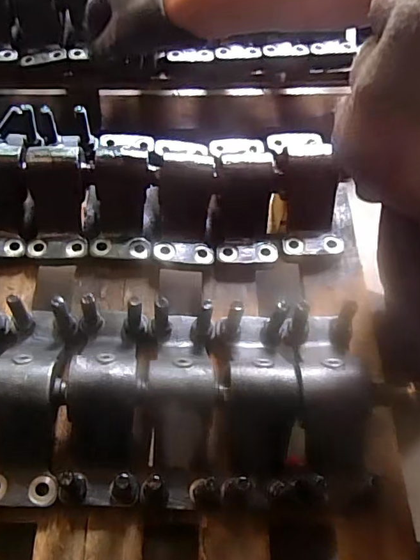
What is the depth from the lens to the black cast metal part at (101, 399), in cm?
50.2
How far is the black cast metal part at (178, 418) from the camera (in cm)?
49.7
